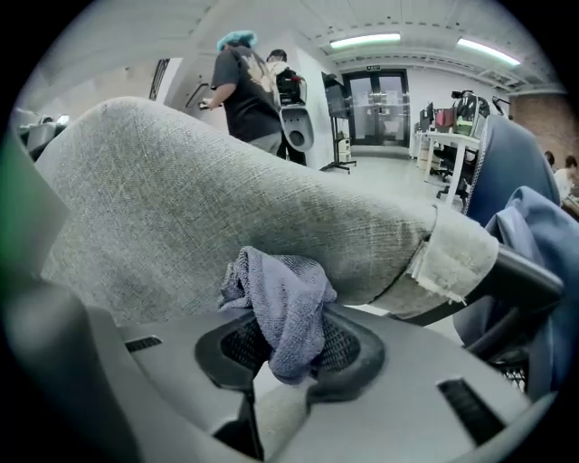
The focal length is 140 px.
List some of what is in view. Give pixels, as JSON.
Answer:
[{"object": "crumpled blue-grey cloth", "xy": [282, 303]}]

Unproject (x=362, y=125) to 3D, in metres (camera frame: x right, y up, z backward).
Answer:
(2.109, 3.327, -3.288)

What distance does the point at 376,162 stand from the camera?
2.874 metres

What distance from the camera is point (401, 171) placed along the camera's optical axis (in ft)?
7.016

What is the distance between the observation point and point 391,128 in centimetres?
289.0

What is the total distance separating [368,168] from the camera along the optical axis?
248.6 cm

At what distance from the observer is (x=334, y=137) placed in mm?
2217

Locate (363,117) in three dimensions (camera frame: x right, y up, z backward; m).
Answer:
(2.102, 3.518, -3.122)

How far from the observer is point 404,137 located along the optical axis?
2.801 metres

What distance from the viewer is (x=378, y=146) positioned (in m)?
3.383

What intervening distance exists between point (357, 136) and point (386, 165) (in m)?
1.809

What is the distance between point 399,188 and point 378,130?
10.240ft

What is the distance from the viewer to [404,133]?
2.728 meters

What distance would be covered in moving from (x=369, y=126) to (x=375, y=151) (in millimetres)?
802

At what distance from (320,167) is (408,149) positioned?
302.6 cm
